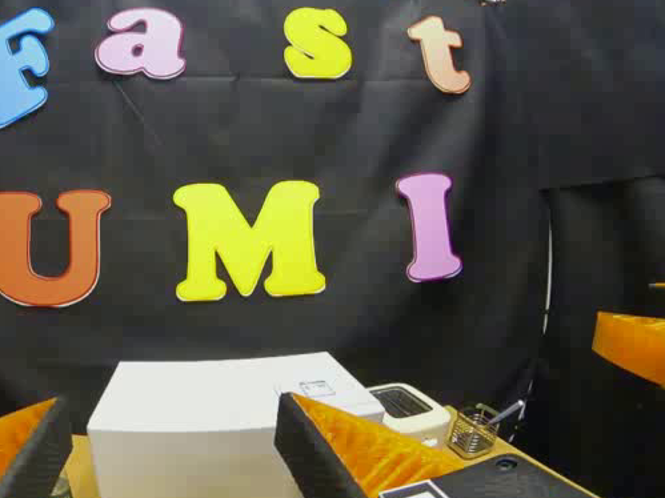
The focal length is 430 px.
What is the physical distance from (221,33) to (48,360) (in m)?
0.968

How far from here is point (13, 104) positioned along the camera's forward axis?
2.332 feet

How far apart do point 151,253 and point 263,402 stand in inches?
18.55

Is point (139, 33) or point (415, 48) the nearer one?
point (139, 33)

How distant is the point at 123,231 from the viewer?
0.815 metres

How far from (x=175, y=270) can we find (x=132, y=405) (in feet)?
1.357

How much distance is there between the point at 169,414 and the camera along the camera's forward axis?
48.6cm

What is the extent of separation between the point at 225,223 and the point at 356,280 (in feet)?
1.100

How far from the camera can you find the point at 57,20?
73.7 centimetres

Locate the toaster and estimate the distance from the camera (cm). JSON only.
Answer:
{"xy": [411, 409], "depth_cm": 69.4}

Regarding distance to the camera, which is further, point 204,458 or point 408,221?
point 408,221

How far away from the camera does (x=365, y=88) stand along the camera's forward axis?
103.4cm

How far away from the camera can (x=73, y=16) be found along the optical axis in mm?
753

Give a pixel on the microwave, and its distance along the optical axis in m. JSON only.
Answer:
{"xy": [200, 449], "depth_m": 0.465}

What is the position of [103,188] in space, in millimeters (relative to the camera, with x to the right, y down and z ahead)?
(-484, -147, 803)

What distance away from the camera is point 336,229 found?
0.993m

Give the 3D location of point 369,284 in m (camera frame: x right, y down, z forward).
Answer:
(0.090, 0.093, 1.000)

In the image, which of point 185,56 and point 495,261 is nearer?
point 185,56

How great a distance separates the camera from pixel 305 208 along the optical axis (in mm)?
973

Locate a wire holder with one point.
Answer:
(471, 429)
